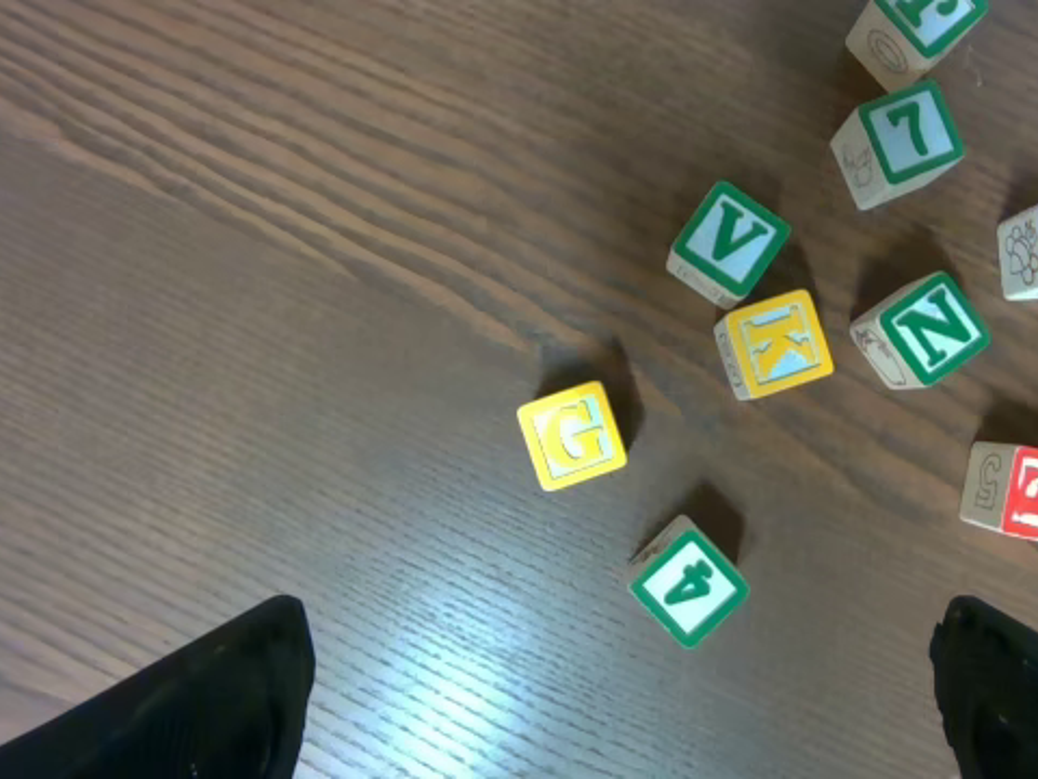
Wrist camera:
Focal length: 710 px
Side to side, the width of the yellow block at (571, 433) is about 3 cm.
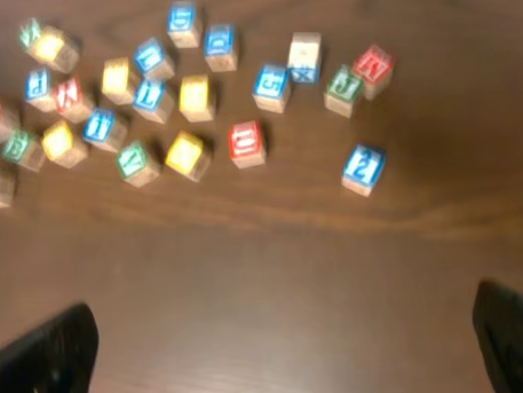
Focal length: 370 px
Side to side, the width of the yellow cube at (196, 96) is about 4 cm.
